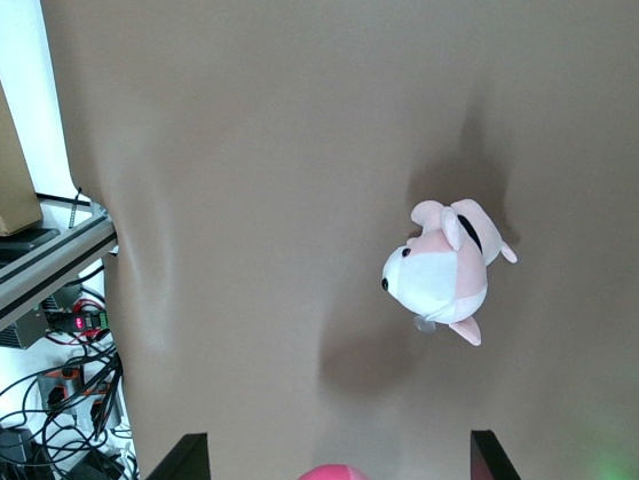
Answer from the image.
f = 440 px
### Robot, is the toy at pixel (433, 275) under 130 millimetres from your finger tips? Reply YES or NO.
NO

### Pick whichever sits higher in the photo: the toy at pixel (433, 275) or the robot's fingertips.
the toy at pixel (433, 275)

